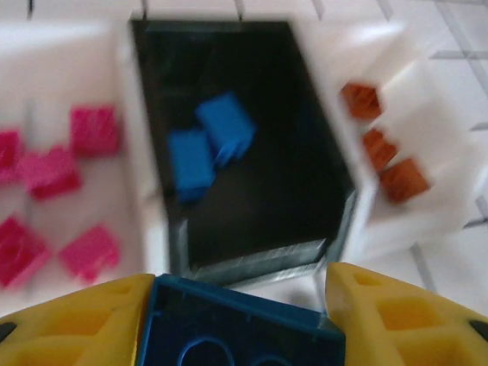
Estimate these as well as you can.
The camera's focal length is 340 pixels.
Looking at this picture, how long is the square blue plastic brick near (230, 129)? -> About 5.1 cm
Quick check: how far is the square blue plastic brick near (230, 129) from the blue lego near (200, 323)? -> About 18.9 cm
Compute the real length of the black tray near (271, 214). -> About 17.2 cm
